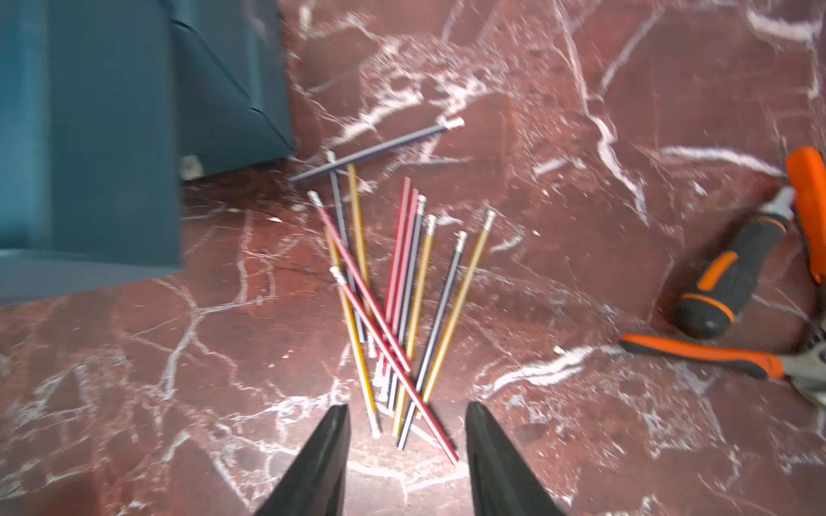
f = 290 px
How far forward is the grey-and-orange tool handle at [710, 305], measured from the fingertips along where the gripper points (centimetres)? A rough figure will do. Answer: 12 centimetres from the fingertips.
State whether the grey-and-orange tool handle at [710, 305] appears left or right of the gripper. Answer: Pretty sure it's right.
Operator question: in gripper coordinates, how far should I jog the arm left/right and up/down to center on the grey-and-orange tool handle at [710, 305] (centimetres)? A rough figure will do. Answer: It's 23 centimetres to the right and 4 centimetres down in the gripper's frame.
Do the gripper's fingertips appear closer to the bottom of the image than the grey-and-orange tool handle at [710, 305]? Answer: Yes.
